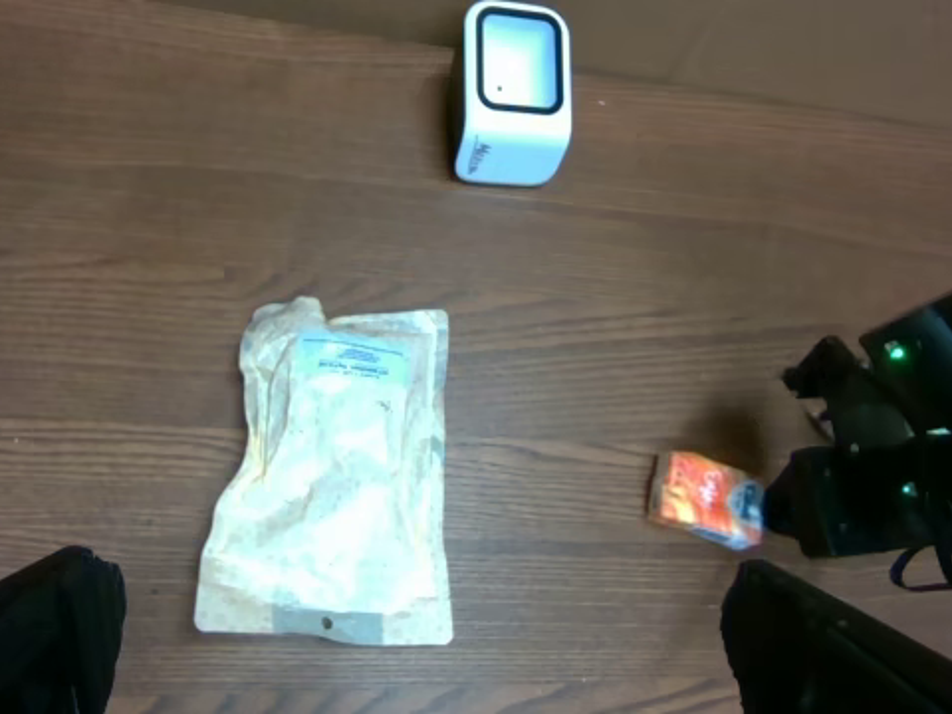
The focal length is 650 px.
Operator: Which way should the orange tissue pack at (707, 498) be pushed to move it toward the middle of the photo, right or left?
Robot: left
Operator: Coming at the orange tissue pack at (707, 498) from the same side as the pale pouch at (324, 552): is that the left or right in the camera image?
Robot: left
Operator: If you stood where the camera is, facing the same way, which way, right or left, would you turn your head to look straight at the pale pouch at (324, 552)?
Robot: left
